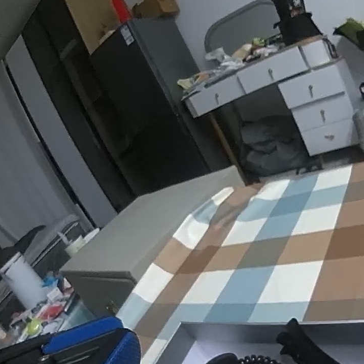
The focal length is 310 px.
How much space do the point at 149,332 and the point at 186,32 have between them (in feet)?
7.655

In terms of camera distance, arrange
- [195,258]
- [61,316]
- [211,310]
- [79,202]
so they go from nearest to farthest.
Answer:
1. [211,310]
2. [195,258]
3. [61,316]
4. [79,202]

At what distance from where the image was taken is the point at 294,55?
148.2cm

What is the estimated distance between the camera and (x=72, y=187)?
3257 mm

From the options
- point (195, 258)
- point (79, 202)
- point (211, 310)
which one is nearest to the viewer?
point (211, 310)

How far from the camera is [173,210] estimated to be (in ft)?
2.148

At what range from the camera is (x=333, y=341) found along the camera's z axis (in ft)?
0.548

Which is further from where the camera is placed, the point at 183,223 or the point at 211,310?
the point at 183,223

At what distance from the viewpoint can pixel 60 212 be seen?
11.032 ft

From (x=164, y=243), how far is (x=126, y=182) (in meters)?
2.314

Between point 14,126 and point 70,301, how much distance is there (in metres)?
2.939

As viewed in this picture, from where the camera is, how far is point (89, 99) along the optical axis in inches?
102.15

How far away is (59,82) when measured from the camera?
2.703 meters

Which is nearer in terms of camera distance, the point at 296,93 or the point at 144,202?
the point at 144,202

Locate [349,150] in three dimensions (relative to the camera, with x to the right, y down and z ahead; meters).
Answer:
(0.916, -0.205, 1.567)

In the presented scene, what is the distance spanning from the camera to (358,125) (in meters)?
1.254

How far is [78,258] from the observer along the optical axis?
77.9 centimetres

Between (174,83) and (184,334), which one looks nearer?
(184,334)

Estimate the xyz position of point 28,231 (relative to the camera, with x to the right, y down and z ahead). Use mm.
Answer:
(-1684, 427, 3062)

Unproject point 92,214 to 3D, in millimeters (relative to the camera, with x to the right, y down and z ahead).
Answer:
(-988, 317, 3311)

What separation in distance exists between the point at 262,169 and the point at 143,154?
933 millimetres

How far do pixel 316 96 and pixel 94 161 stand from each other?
2085 mm

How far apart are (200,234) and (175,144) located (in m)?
1.652
